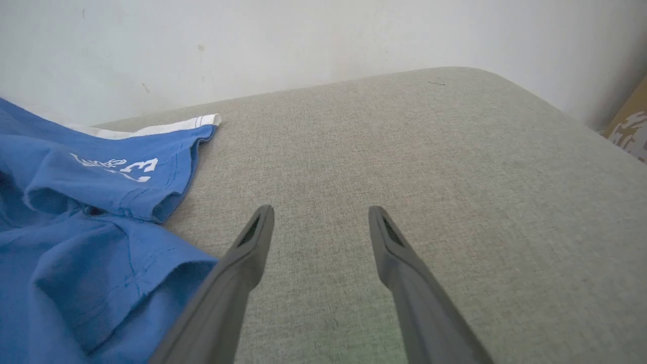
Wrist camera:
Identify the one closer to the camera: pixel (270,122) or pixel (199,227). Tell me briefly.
Pixel (199,227), it seems.
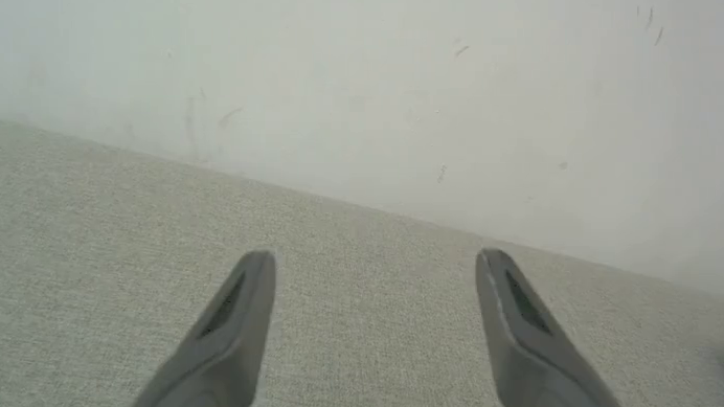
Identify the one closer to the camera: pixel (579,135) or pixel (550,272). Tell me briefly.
Pixel (550,272), it seems.
